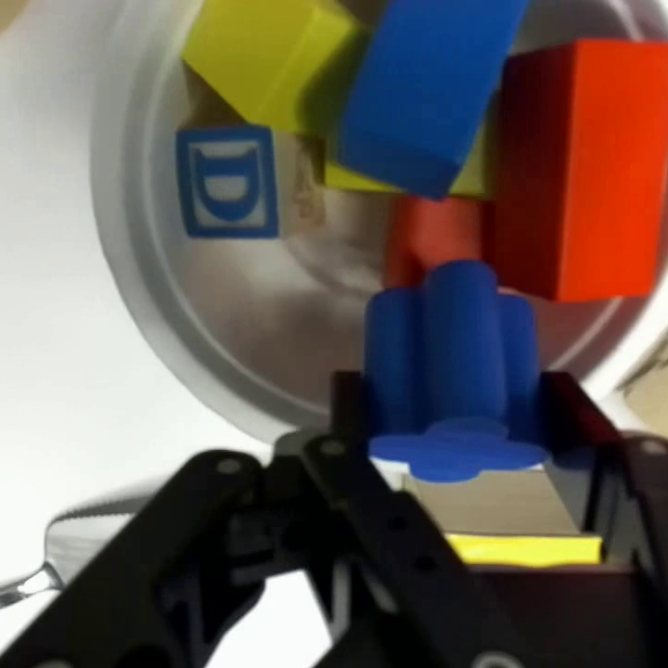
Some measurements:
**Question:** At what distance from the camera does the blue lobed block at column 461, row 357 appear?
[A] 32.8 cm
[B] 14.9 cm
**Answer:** B

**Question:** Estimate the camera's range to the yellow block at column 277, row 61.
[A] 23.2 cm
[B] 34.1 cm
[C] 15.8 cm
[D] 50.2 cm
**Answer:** C

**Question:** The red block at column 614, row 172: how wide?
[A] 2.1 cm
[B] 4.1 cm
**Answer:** B

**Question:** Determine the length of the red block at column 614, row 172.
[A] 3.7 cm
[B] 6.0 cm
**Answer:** B

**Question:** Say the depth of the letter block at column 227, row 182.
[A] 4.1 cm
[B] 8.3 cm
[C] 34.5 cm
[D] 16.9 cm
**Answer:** D

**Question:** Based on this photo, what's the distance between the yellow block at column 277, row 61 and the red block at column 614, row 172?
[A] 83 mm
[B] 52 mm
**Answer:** A

